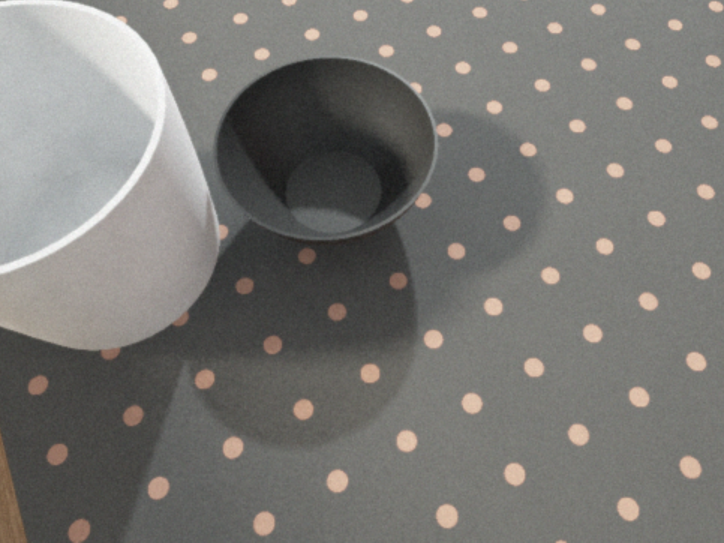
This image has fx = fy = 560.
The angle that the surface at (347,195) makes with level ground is 0 deg.
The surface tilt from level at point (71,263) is 89 deg.
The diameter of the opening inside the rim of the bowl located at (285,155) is 10 cm.
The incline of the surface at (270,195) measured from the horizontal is 53 deg.
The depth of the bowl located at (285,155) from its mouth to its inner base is 5 cm.
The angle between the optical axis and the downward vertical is 23 deg.
